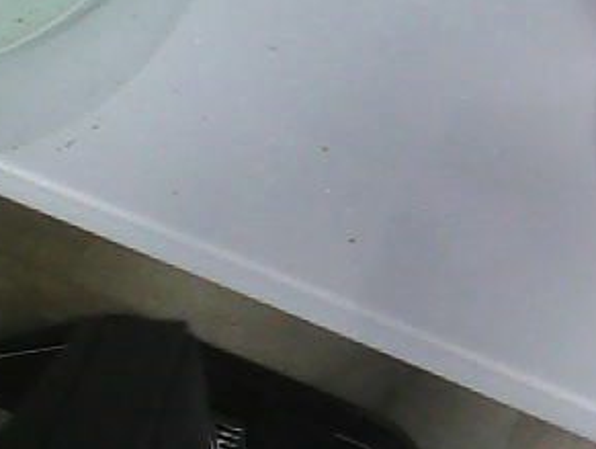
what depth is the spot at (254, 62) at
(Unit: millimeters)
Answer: Roughly 316 millimeters from the viewpoint.
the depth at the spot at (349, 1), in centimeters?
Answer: 31 centimeters or so.
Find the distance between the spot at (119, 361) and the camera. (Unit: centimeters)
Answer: Roughly 10 centimeters from the viewpoint.
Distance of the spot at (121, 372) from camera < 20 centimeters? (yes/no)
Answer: Yes
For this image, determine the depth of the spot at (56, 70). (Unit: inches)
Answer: Its depth is about 13 inches.
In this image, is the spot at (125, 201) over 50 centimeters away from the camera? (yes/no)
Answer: No
